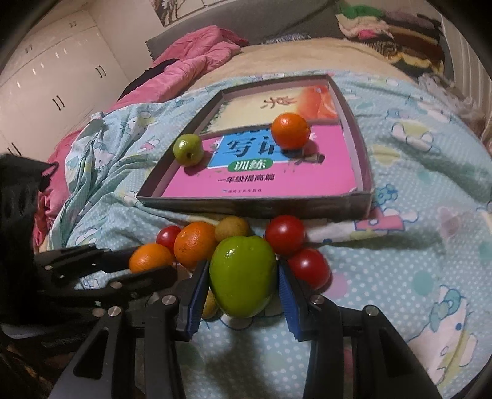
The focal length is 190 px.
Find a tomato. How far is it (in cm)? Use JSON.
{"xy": [286, 232], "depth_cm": 11.7}
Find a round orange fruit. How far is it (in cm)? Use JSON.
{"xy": [291, 130], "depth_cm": 16.4}
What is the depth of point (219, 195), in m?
0.183
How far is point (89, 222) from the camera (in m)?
0.245
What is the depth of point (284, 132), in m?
0.167
